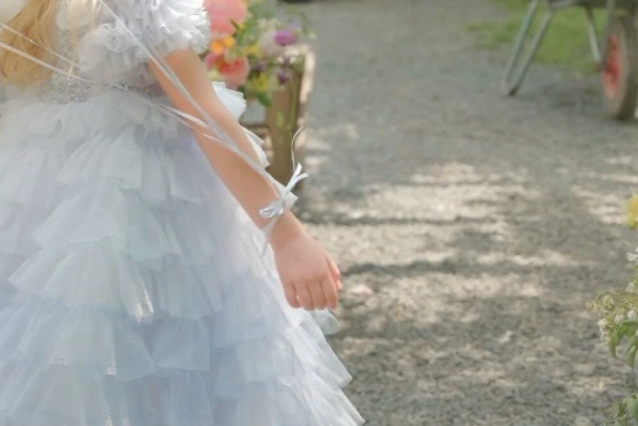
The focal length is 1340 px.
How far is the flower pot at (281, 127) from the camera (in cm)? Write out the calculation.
Edge pixels: (291, 71), (286, 183)
True size ≈ 37.4 cm
Size in pixels = √((291 − 286)² + (183 − 71)²) = 112 px
Distance = focal length × true size / size in pixels = 1340 × 37.4 / 112 = 447.5 cm
